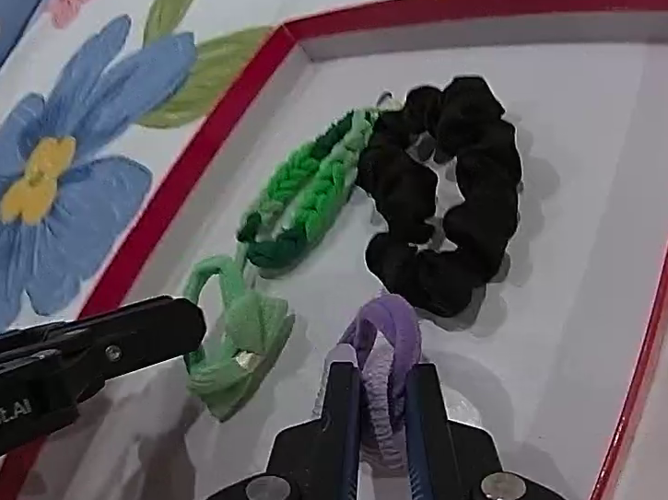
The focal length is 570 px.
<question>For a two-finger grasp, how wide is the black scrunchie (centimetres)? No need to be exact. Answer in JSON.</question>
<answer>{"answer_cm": 4}</answer>
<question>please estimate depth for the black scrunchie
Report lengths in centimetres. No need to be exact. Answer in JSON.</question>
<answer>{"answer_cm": 18}</answer>
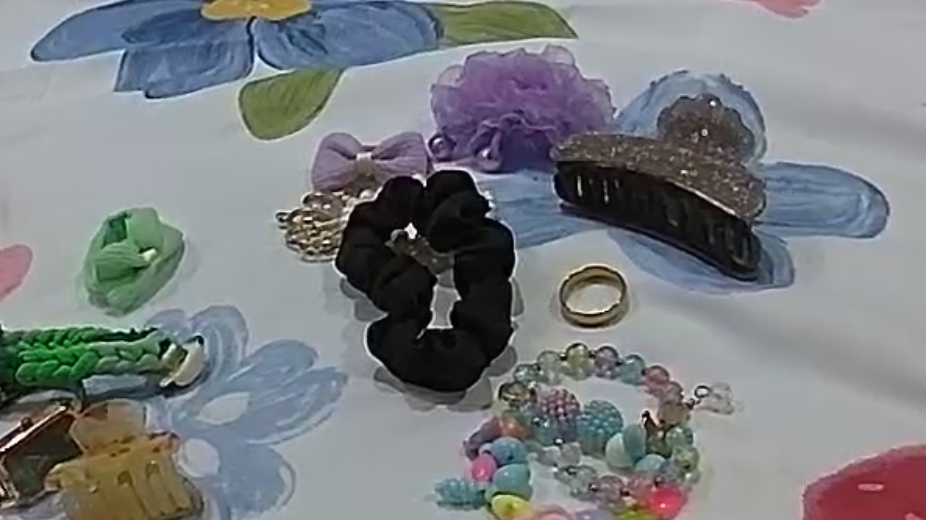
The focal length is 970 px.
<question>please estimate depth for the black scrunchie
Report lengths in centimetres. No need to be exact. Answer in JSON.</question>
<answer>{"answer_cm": 33}</answer>
